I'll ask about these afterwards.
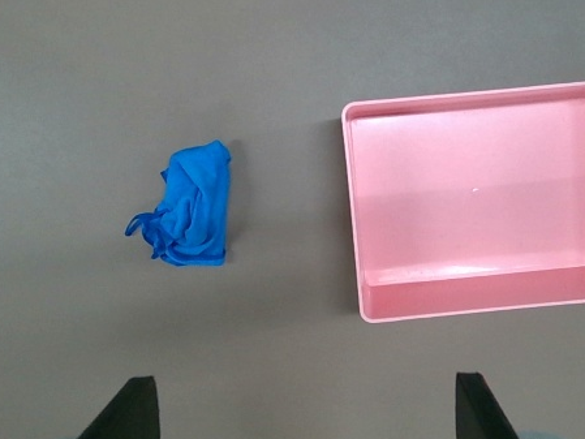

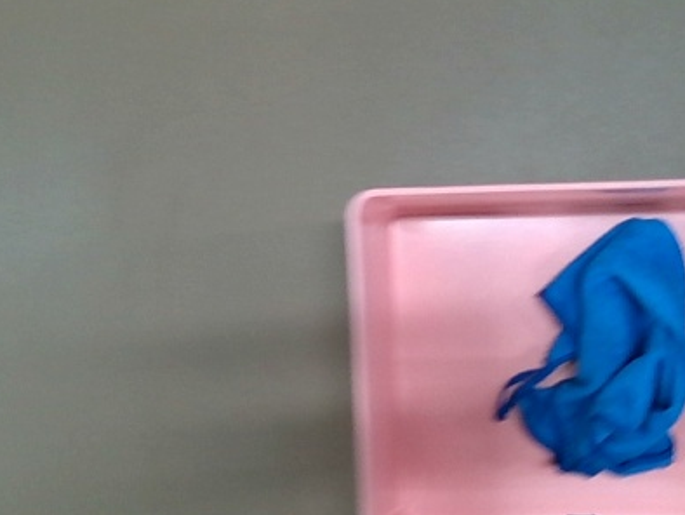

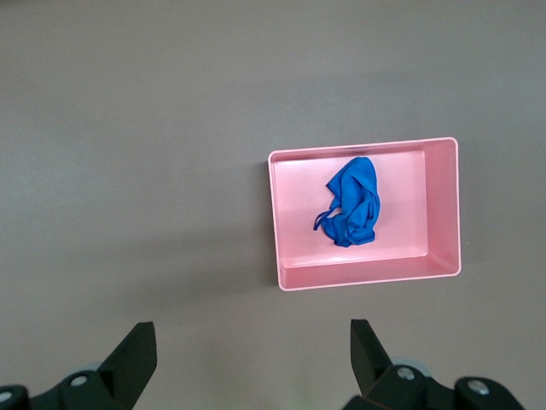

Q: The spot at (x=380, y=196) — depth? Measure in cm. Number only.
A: 65.4
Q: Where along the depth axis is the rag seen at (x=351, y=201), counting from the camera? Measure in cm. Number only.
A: 61.9
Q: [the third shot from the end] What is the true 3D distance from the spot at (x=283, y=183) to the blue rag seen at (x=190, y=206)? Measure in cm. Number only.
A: 11.5
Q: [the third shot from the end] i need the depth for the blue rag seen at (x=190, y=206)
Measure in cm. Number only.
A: 60.9
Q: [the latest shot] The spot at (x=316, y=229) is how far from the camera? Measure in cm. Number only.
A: 66.0
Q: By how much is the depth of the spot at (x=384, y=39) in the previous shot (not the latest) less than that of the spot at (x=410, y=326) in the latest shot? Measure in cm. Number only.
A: 23.2
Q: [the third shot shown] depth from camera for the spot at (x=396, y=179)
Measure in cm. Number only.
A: 65.1
